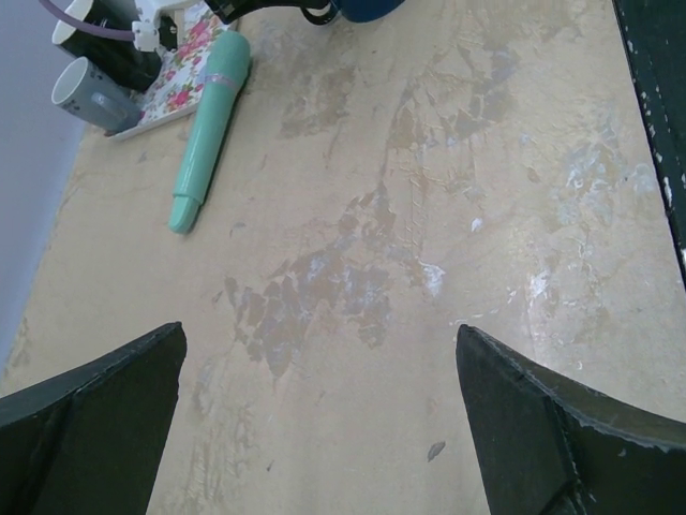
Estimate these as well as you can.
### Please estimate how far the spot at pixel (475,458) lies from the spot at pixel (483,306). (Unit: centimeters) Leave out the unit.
9.1

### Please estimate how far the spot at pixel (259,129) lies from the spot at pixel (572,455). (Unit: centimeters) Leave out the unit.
45.9

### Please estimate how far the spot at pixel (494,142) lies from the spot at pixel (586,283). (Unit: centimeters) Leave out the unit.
12.4

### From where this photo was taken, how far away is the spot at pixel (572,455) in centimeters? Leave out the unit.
7.5

